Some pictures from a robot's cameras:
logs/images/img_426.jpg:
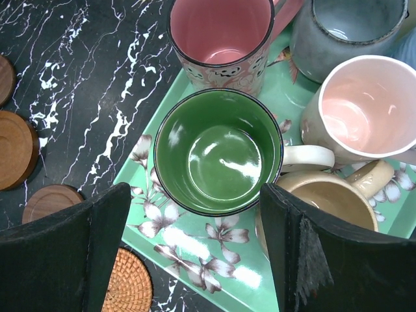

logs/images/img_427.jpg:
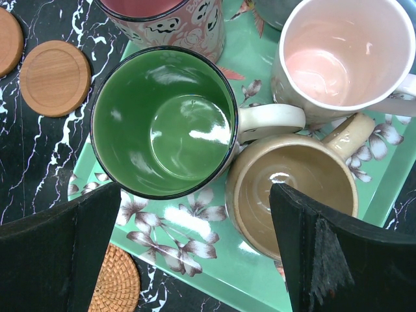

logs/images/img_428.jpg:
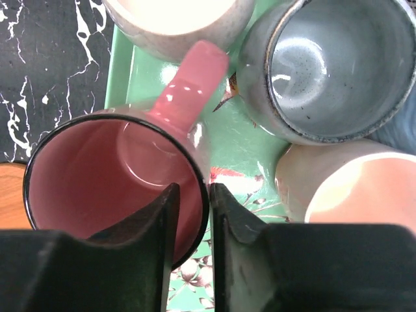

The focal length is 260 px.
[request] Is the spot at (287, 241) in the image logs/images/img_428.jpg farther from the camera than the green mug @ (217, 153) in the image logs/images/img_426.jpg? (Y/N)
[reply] N
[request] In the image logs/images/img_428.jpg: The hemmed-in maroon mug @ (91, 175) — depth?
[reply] about 15.6 centimetres
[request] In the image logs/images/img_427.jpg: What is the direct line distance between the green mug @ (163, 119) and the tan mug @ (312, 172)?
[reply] about 15.4 centimetres
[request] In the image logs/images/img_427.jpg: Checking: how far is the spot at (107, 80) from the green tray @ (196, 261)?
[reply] about 20.0 centimetres
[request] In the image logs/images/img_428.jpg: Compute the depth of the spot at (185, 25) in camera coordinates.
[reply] about 12.4 centimetres
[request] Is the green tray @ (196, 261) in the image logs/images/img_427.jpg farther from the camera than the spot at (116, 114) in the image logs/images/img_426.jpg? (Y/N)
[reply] N
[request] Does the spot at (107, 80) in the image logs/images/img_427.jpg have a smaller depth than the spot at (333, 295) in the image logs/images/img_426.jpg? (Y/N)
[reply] N
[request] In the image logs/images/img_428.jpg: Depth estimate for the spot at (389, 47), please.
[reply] about 14.4 centimetres
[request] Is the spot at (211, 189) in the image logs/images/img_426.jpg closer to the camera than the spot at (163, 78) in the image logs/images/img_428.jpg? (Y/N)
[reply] N
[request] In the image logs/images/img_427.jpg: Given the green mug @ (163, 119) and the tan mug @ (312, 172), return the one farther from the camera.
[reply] the green mug
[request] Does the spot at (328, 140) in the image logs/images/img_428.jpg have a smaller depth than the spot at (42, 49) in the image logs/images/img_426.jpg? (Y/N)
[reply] Y
